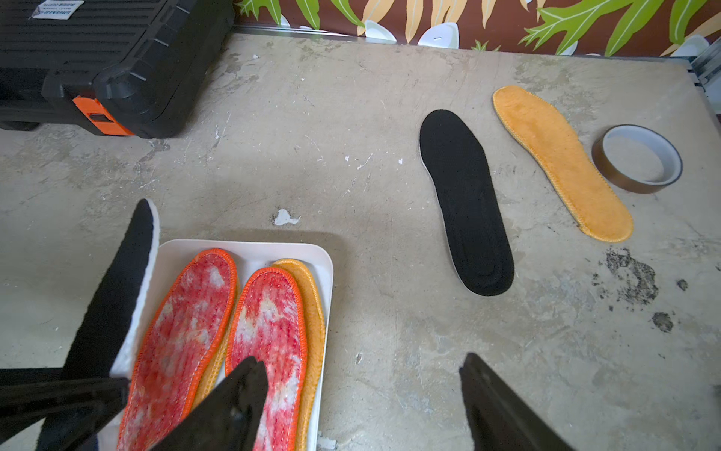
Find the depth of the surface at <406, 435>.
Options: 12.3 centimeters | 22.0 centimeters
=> 22.0 centimeters
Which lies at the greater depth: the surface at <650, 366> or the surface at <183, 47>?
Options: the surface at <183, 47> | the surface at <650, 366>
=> the surface at <183, 47>
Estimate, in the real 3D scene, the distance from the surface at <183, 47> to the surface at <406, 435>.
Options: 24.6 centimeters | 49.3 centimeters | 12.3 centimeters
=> 49.3 centimeters
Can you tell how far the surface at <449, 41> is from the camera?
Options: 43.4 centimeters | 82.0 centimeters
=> 43.4 centimeters
